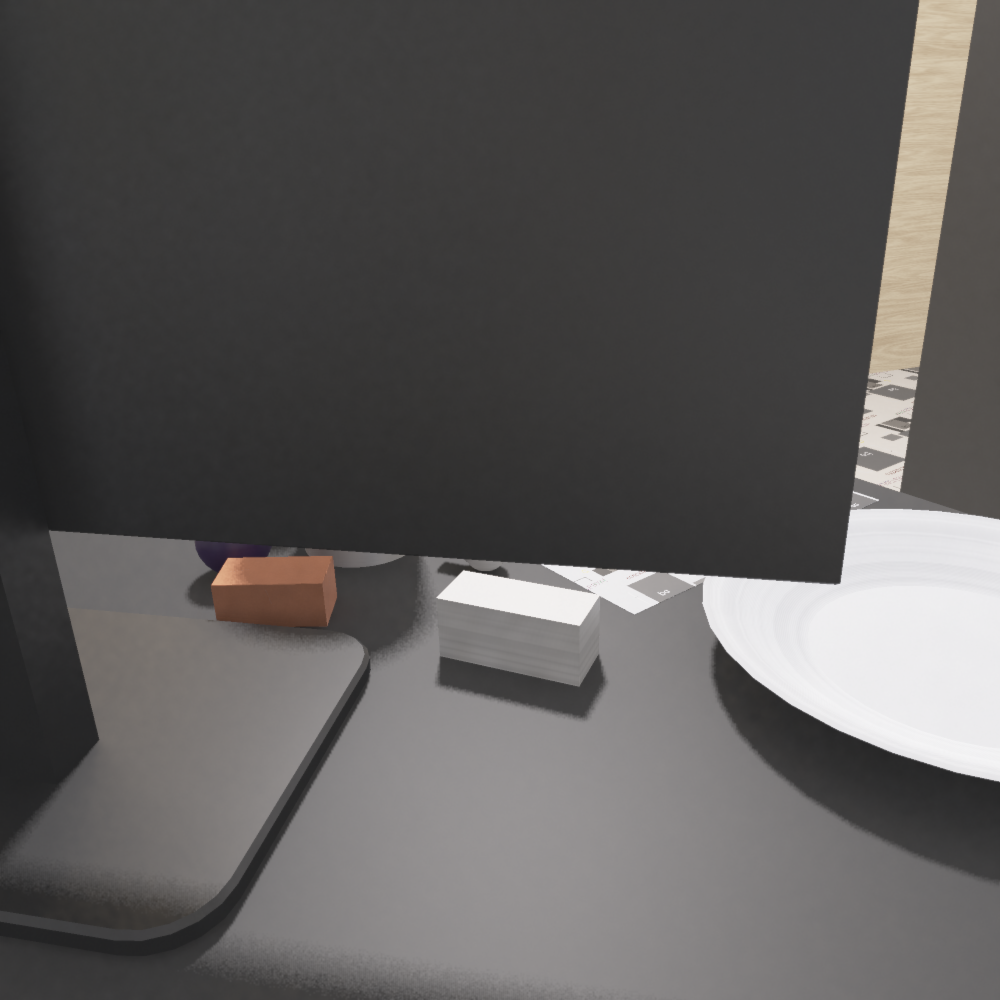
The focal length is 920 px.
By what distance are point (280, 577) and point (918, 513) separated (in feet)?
1.070

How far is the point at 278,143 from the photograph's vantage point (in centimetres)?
24.5

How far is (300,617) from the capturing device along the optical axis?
0.432 m

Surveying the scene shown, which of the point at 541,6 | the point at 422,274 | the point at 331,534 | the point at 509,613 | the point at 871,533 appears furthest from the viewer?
the point at 871,533

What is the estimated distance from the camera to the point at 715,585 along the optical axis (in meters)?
0.413

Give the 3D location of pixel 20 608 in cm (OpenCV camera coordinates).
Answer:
(-15.6, 3.5, 29.8)

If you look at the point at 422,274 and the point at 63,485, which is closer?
the point at 422,274

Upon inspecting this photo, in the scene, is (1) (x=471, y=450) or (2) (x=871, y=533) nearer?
(1) (x=471, y=450)

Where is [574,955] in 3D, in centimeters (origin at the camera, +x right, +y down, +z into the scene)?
(2.1, 13.1, 26.2)

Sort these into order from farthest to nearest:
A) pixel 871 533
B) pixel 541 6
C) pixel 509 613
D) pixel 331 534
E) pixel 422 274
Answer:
1. pixel 871 533
2. pixel 509 613
3. pixel 331 534
4. pixel 422 274
5. pixel 541 6

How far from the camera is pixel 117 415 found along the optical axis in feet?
0.945

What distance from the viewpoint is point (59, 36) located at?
0.805 feet

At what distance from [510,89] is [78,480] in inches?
7.30

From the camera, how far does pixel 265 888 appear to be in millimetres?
288

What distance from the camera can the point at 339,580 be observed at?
47.7 centimetres

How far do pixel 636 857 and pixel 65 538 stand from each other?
392mm

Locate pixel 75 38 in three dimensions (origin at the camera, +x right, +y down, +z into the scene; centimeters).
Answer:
(-11.3, -12.3, 24.5)

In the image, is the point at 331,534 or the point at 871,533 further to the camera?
the point at 871,533

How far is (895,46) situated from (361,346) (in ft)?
0.501

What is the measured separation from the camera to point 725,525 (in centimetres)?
26.2

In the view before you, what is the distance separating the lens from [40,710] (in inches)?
12.22

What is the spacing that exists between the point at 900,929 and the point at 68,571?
16.79 inches

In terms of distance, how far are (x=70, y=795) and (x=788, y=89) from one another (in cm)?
31.0
